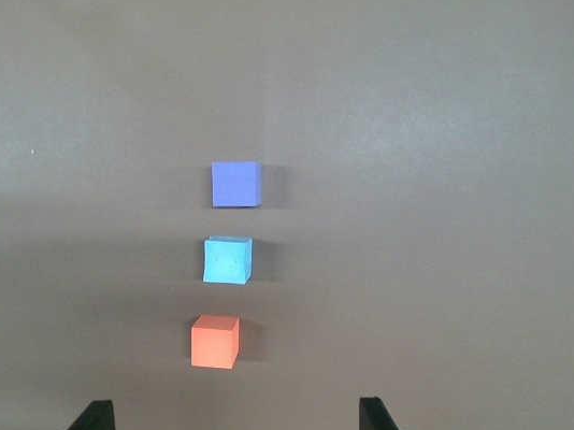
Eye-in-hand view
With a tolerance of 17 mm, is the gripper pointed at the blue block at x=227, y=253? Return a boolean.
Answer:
false
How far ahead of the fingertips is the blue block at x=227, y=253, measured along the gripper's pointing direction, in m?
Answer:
0.429 m ahead.
